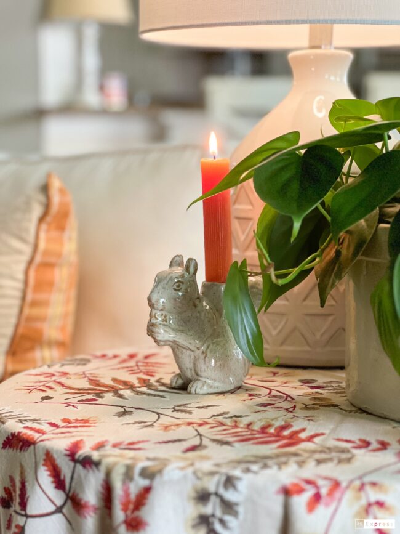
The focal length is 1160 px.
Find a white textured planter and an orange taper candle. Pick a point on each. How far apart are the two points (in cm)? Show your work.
White textured planter: at (364, 337), depth ≈ 88.8 cm
Orange taper candle: at (216, 217), depth ≈ 93.1 cm
Gap in the image plane ≈ 14.7 cm
Depth gap = 93.1 - 88.8 = 4.3 cm
Total distance = √(gap in the image plane² + depth gap²) = √(14.7² + 4.3²) = 15.3 cm
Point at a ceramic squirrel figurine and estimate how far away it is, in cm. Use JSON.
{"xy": [196, 330], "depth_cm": 93.7}
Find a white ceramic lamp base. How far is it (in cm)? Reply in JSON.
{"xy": [300, 305], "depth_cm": 104.3}
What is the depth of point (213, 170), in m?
0.921
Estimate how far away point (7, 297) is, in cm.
136.5
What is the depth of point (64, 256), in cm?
139.6
